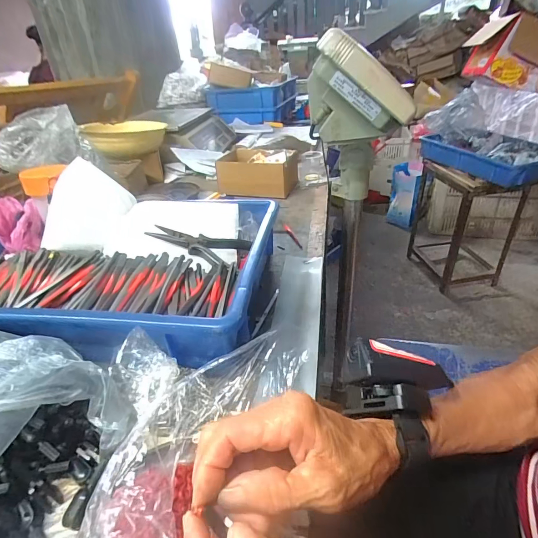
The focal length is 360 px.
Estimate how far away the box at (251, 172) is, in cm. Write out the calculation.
Edge pixels: (216, 171), (297, 175)
True span ≈ 17.3 cm
Span in pixels = √((297 - 216)² + (175 - 171)²) = 81 px
Depth = focal length × true span / span in pixels = 360 × 17.3 / 81 = 76.9 cm
